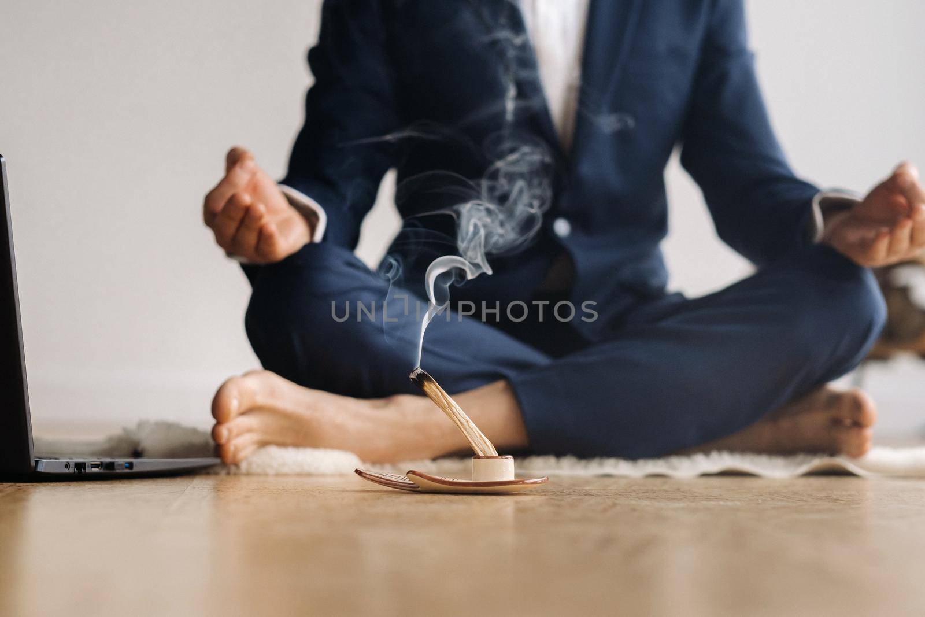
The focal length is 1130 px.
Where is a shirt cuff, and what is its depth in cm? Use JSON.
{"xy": [307, 210], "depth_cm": 130.0}
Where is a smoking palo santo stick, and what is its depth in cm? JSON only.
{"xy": [453, 413], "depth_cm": 88.0}
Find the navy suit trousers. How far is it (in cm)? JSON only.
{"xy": [569, 372], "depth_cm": 124.3}
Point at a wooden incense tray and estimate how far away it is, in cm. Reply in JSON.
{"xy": [448, 484], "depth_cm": 87.0}
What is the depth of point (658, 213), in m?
1.451
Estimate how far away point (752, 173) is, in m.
1.437
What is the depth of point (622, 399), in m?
1.236
